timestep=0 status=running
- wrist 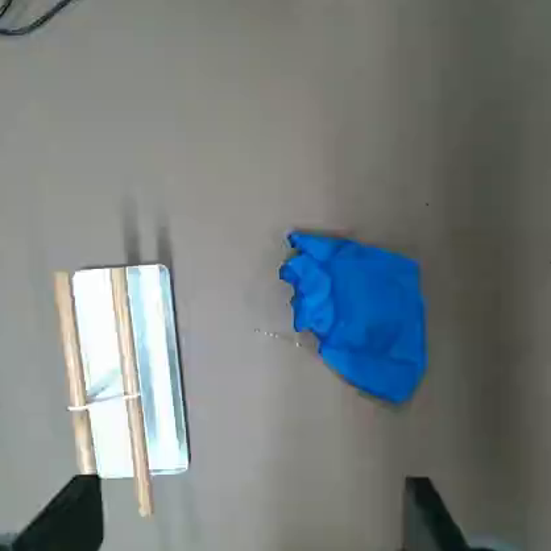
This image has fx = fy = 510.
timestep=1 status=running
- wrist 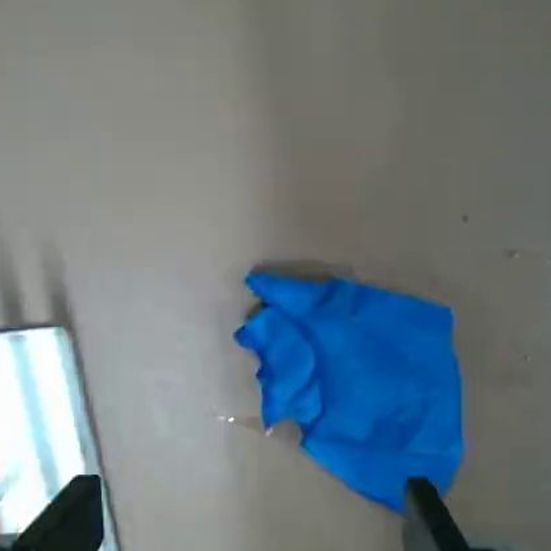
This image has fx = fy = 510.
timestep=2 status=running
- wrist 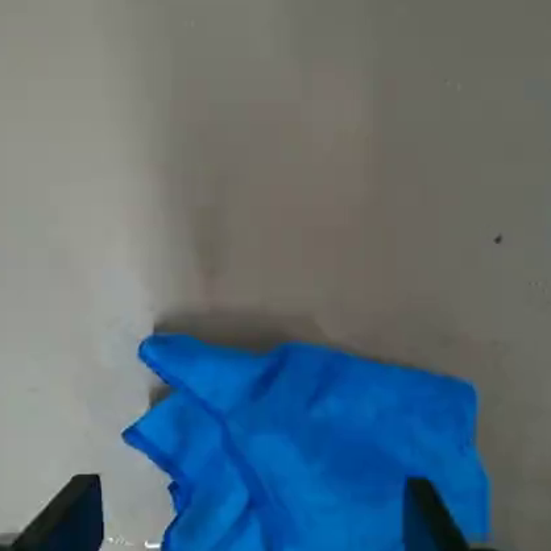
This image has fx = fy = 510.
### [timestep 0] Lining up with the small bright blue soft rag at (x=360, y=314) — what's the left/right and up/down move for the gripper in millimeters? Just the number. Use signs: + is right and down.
(84, -5)

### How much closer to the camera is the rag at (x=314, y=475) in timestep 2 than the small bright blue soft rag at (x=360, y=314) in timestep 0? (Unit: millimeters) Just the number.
338

